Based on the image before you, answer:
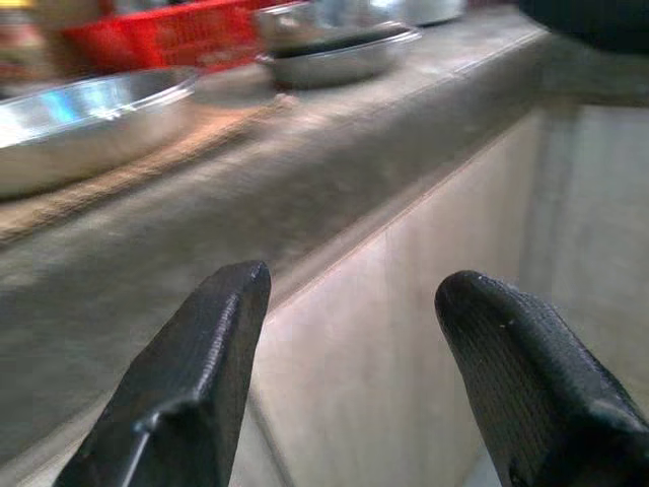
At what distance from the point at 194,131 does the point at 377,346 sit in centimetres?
25.8

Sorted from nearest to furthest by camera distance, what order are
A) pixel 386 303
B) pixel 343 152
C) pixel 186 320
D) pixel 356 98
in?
pixel 186 320 → pixel 343 152 → pixel 356 98 → pixel 386 303

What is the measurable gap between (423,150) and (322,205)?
13.2 centimetres

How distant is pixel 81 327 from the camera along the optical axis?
0.18 m

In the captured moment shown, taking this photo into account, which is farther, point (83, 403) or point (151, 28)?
point (151, 28)

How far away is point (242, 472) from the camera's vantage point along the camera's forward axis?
30.1 cm

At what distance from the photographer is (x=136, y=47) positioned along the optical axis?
19.09 inches

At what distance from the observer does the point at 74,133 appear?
0.663 feet

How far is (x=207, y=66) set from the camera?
56.6cm

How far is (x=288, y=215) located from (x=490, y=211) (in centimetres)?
36.4

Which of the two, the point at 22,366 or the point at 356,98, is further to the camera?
the point at 356,98

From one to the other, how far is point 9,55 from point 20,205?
0.45 m

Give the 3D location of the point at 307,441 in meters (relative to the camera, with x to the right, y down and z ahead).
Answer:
(-0.018, 0.171, 0.353)

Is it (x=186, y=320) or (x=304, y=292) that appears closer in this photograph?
(x=186, y=320)

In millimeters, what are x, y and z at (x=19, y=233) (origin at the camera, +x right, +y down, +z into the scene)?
(-137, -4, 181)

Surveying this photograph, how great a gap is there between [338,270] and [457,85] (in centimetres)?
20.9

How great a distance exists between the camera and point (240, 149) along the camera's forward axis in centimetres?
24.9

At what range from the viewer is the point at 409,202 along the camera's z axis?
14.56 inches

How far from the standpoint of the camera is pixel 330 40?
35.8cm

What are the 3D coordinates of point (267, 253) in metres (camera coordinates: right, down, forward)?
(-0.038, 0.006, 0.256)

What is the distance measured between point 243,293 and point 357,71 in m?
0.34

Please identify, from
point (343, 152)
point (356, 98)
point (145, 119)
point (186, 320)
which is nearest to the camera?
point (186, 320)

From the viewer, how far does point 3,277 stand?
0.522 ft
